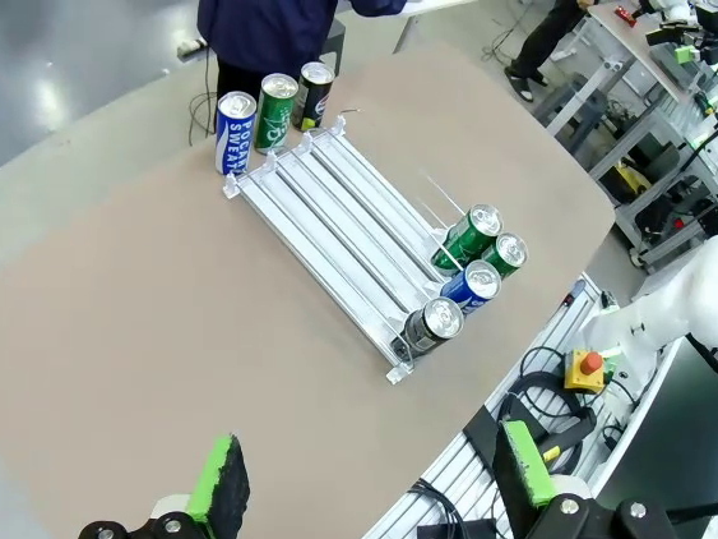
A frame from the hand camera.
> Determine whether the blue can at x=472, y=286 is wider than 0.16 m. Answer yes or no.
no
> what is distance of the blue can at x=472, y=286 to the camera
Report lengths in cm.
54.5 cm
